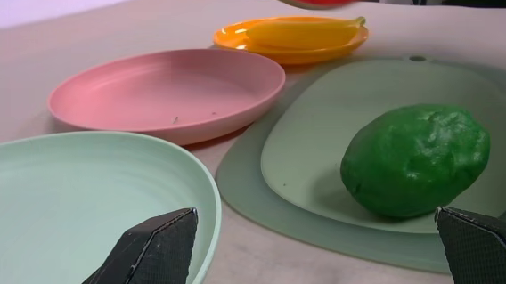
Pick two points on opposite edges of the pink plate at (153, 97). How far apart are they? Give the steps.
Actual span: about 18.3 cm
Edge pixels: (48, 103), (278, 92)
Span in the image = sqrt((278 - 48)^2 + (103 - 92)^2) = 230 px
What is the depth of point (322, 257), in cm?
16.5
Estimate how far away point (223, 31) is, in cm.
44.9
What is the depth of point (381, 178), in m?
0.16
